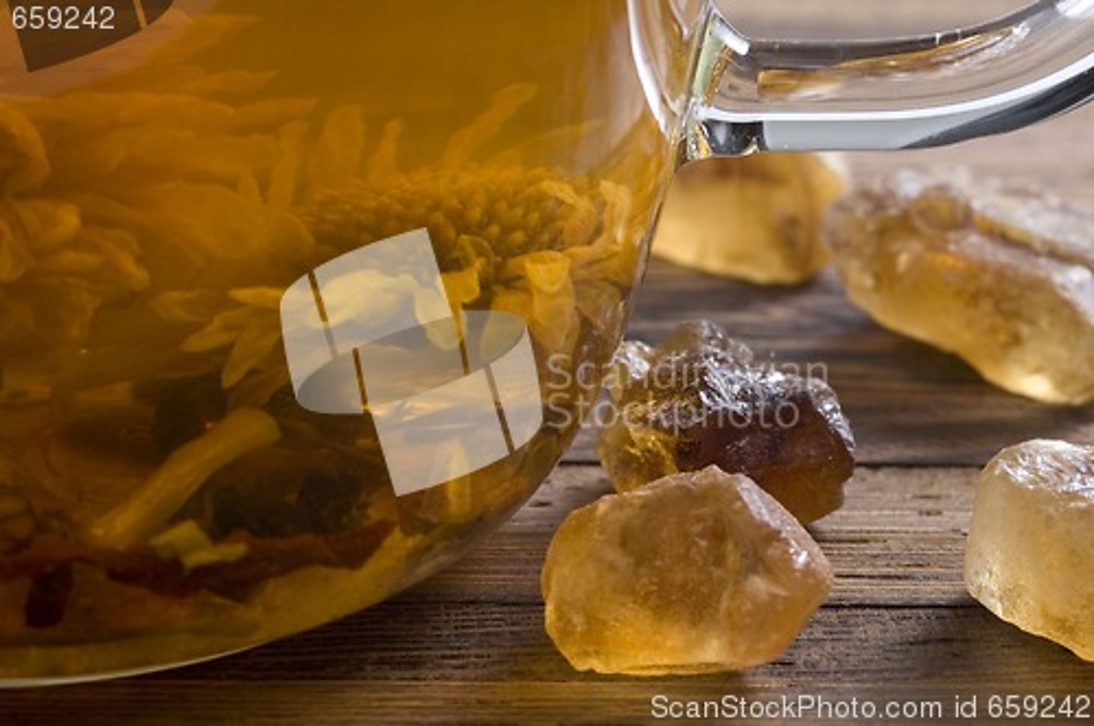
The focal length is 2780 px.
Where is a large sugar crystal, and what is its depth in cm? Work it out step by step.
Location: (681, 578)
Endpoints: (543, 593), (825, 560)
Apparent span = √((825 - 543)² + (593 - 560)²) = 284 px
Actual span ≈ 2.3 cm
Distance = focal length · actual span / apparent span = 2780 · 2.3 / 284 = 22.5 cm
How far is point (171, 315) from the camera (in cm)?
21.0
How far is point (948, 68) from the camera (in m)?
0.24
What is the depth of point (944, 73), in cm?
24.5
